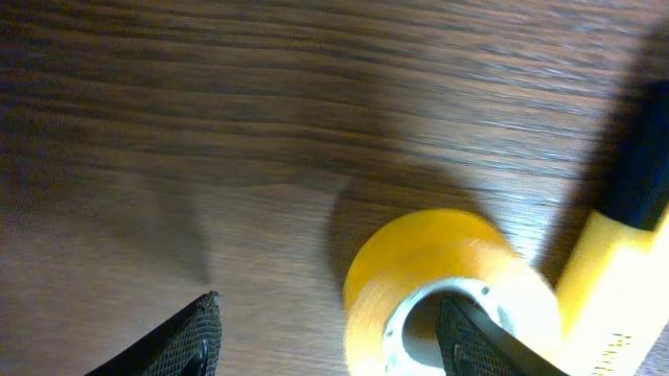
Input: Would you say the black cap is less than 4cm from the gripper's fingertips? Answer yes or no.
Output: No
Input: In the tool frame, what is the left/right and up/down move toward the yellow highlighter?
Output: 7.0cm right and 1.4cm up to line up with the yellow highlighter.
